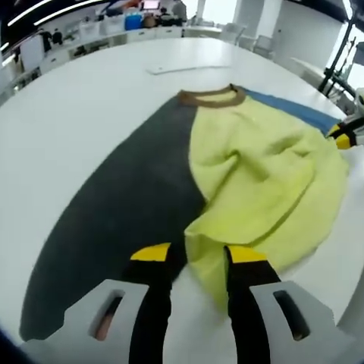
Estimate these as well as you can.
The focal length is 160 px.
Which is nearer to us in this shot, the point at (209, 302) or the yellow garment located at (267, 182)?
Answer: point at (209, 302)
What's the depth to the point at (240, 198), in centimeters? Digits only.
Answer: 15.4
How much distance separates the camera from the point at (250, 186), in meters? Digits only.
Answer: 0.162
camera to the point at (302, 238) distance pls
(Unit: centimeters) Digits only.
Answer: 13.0
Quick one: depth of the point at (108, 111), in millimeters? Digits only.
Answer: 227
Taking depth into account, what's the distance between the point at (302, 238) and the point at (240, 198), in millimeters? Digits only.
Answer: 87
